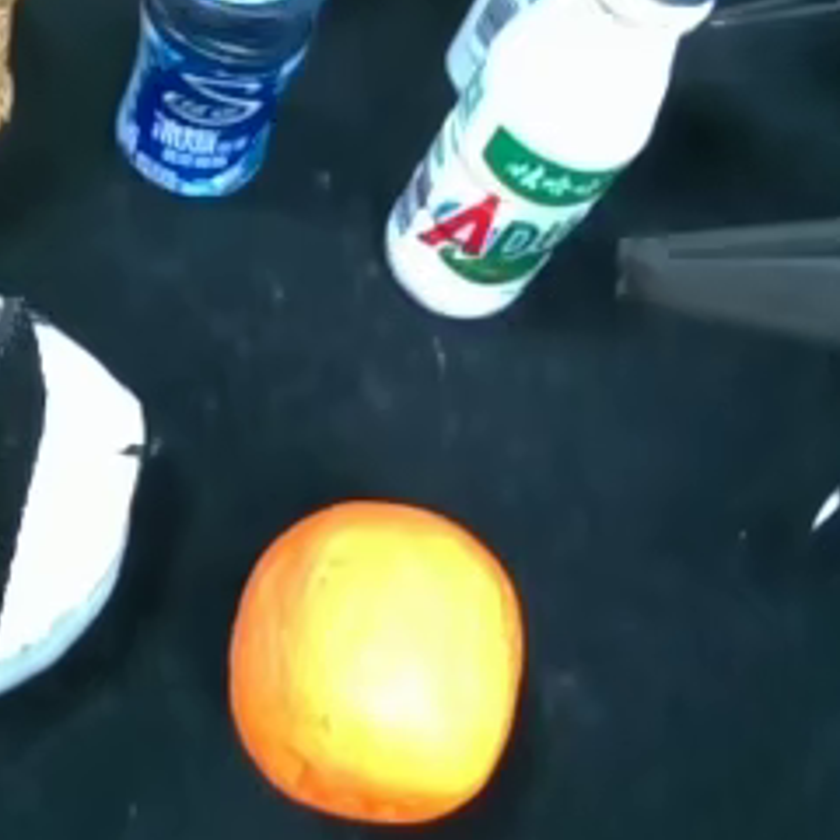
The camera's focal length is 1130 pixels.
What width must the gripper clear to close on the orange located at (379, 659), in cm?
6.9 cm
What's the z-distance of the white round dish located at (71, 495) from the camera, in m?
Estimated at 0.277 m.
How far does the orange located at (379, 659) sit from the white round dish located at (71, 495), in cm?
Roughly 8.7 cm in a straight line.
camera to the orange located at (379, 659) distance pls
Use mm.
249 mm, roughly.
